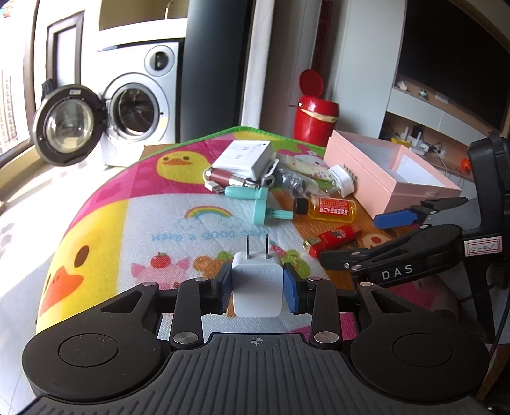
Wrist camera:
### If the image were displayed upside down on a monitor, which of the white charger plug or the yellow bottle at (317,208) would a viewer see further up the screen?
the white charger plug

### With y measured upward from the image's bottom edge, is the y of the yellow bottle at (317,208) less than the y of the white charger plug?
no

